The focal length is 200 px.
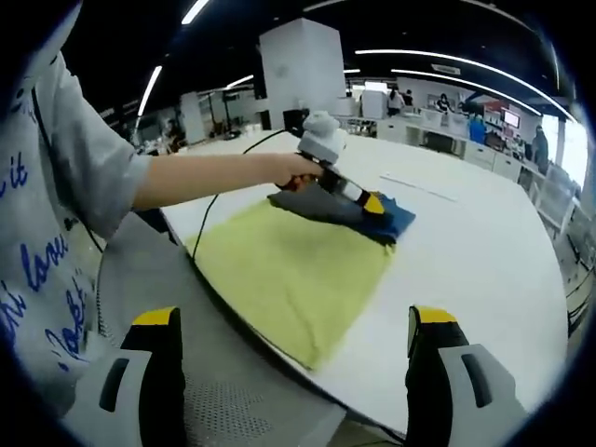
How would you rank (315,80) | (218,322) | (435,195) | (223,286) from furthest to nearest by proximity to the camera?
(315,80) > (435,195) > (223,286) > (218,322)

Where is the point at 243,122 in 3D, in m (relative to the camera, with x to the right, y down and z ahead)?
(-1.630, -3.274, 5.588)

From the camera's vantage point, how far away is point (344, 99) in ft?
7.434

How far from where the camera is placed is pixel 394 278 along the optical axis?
0.893 ft

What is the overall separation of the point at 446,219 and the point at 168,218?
768 mm

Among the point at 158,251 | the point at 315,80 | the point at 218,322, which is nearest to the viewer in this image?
the point at 218,322

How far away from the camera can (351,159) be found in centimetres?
74.9

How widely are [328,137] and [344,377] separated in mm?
322

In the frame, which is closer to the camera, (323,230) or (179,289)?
(179,289)

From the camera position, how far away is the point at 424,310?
0.087 m

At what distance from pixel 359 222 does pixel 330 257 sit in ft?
0.380

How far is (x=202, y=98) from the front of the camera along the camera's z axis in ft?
15.490

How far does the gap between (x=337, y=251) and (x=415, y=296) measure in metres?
0.155

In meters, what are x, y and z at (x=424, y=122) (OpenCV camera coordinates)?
(1.526, -1.201, 1.721)

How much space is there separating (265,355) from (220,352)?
0.209ft

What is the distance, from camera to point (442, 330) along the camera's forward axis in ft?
0.215

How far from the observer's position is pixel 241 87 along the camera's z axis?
16.508 ft

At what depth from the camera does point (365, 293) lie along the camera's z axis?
0.849ft

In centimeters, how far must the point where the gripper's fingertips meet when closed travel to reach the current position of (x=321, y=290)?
15.6

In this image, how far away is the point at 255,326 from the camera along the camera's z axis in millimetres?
236

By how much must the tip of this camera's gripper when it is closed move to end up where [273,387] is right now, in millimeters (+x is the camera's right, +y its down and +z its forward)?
(-35, 133, 41)

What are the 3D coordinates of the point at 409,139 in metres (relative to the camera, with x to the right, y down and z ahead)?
(1.473, -1.094, 2.051)

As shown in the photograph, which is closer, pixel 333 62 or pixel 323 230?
pixel 323 230

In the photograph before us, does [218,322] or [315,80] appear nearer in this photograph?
[218,322]

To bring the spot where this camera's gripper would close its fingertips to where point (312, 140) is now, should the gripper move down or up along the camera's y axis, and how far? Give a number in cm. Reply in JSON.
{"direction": "up", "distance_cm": 18.0}

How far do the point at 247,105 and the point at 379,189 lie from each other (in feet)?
20.555

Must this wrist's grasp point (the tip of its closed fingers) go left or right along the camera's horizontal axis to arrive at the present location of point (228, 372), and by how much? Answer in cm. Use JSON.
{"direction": "left", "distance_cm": 9.4}
